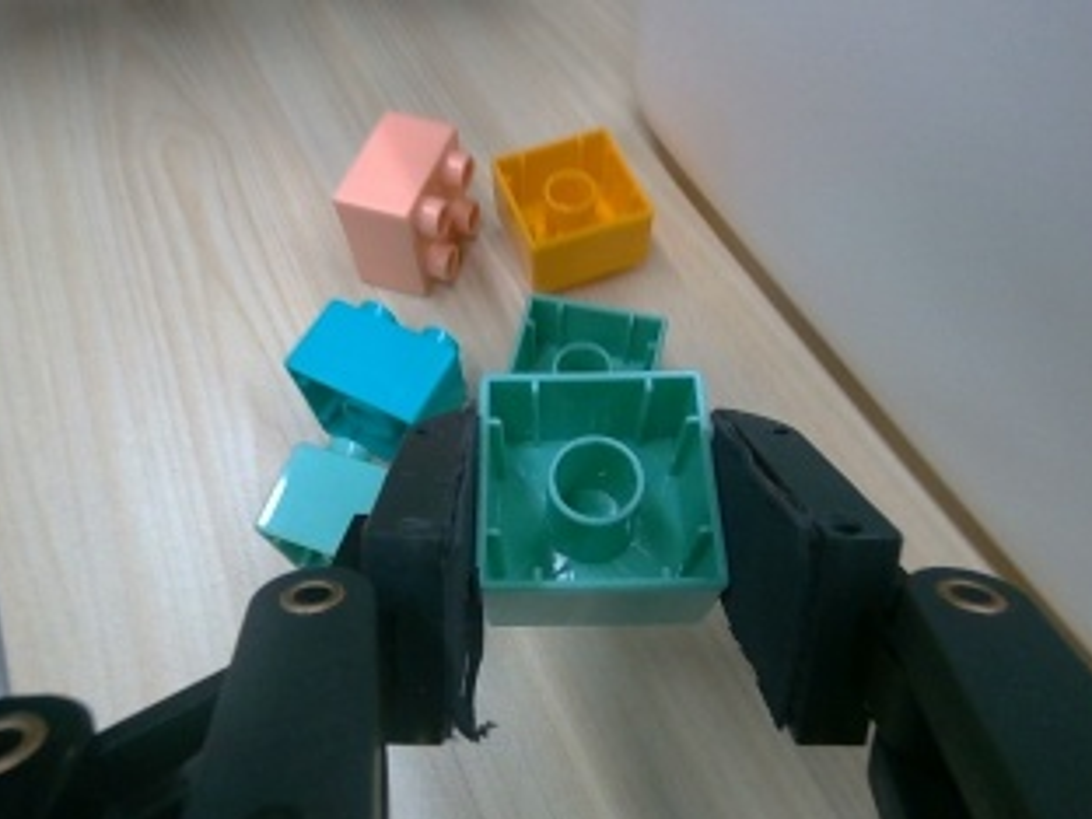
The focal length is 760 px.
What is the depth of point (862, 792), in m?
0.143
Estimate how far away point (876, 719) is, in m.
0.074
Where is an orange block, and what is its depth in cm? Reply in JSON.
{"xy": [407, 211], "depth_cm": 17.5}
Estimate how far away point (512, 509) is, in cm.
10.5
